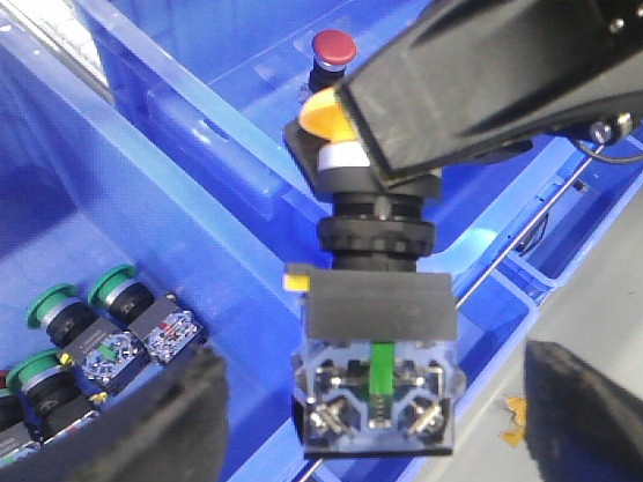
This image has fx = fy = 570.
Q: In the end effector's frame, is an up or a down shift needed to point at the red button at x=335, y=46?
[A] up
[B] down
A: A
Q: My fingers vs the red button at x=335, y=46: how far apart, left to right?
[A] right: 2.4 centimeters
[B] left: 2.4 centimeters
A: B
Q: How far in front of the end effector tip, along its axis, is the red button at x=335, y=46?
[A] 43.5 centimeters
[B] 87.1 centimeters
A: A
